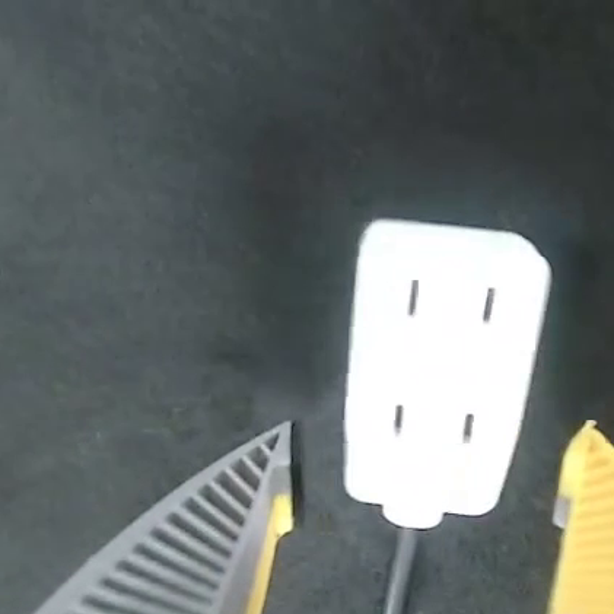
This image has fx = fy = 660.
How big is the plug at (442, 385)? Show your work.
Real size ≈ 5.3 cm
Opposite edges: (428, 526), (458, 226)
Apparent size = √((458 − 428)² + (526 − 226)²) = 301 px
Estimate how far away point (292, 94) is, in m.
0.12
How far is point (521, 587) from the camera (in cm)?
14.2
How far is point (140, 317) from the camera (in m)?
0.13
